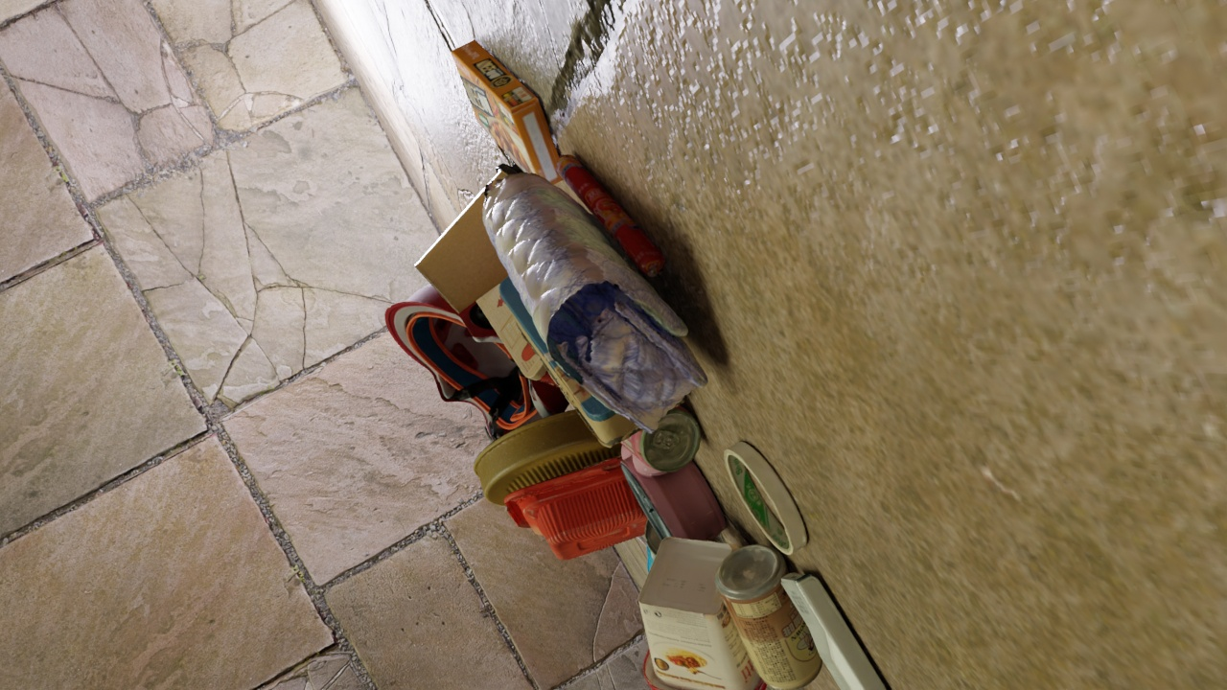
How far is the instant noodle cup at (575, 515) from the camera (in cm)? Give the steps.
Opposite edges: (518, 525), (630, 488)
Real size ~ 13.5 cm
Size in the image = sqrt((630 - 518)**2 + (525 - 488)**2) = 118 px
Focal length ~ 880 px
Distance from the camera = focal length * real size / size in the image = 880 * 13.5 / 118 = 100.7 cm
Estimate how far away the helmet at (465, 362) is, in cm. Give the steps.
Opposite edges: (391, 305), (533, 421)
Real size ~ 21.9 cm
Size in the image = sqrt((533 - 391)**2 + (421 - 305)**2) = 183 px
Distance from the camera = focal length * real size / size in the image = 880 * 21.9 / 183 = 105.3 cm
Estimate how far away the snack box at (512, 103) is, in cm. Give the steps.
Opposite edges: (454, 49), (557, 181)
Real size ~ 14.0 cm
Size in the image = sqrt((557 - 454)**2 + (181 - 49)**2) = 167 px
Distance from the camera = focal length * real size / size in the image = 880 * 14.0 / 167 = 73.8 cm
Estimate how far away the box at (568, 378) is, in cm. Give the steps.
Opposite edges: (498, 286), (626, 436)
Real size ~ 16.3 cm
Size in the image = sqrt((626 - 498)**2 + (436 - 286)**2) = 197 px
Distance from the camera = focal length * real size / size in the image = 880 * 16.3 / 197 = 72.8 cm
